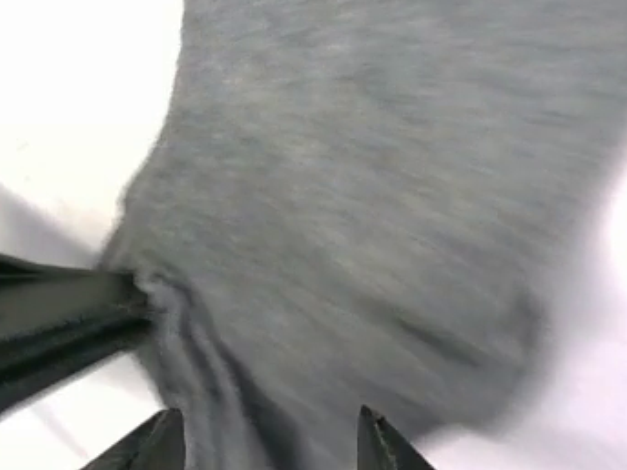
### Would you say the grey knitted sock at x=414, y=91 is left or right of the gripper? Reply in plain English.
With respect to the fingers, the grey knitted sock is located on the right.

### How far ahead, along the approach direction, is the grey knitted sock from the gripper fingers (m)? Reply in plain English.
Looking down the gripper's axis, the fingertips are behind the grey knitted sock by 0.035 meters.

